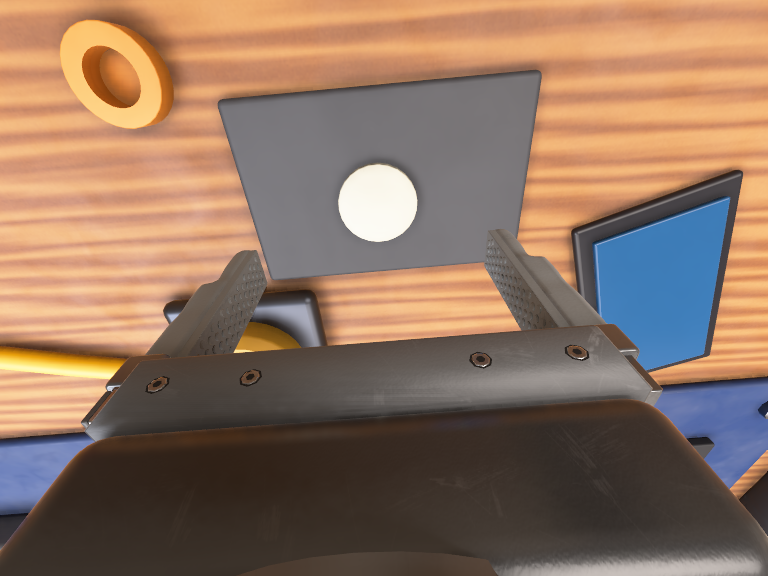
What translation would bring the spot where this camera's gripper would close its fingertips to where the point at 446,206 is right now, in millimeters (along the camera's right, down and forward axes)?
(51, -44, 75)

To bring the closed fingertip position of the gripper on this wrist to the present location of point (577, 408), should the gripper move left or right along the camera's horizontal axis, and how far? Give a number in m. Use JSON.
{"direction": "right", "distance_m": 0.040}

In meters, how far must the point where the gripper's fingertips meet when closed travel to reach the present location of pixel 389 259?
0.098

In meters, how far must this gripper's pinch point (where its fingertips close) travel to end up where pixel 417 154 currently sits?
0.096

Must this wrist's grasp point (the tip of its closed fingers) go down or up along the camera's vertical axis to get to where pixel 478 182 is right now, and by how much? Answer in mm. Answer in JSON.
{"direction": "up", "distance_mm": 59}

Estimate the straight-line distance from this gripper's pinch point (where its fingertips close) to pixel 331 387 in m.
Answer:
0.102

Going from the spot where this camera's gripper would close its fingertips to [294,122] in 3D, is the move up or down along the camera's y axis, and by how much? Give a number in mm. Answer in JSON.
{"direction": "up", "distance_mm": 89}

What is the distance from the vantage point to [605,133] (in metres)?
0.223

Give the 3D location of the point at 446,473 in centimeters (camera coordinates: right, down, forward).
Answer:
(1.0, 2.9, 5.1)

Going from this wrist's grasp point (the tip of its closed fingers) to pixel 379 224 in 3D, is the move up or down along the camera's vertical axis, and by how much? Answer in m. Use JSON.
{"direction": "up", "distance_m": 0.031}

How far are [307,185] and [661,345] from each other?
35.5cm

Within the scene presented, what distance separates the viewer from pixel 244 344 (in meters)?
0.259

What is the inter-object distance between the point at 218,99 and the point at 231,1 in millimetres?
51

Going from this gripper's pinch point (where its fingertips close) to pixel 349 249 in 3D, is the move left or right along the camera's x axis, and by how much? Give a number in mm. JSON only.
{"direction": "left", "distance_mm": 22}

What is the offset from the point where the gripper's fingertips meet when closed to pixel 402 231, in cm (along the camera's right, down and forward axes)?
(1.9, -2.7, 7.9)

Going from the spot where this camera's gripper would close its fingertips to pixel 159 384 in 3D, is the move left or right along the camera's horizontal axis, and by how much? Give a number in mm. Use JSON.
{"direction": "left", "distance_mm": 44}

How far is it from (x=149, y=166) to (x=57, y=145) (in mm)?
56

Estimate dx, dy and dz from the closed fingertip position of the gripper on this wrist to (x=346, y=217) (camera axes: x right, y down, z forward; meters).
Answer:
(-0.022, -0.035, 0.071)

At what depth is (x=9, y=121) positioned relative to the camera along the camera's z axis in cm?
20.7

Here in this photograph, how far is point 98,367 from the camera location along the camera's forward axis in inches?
11.75
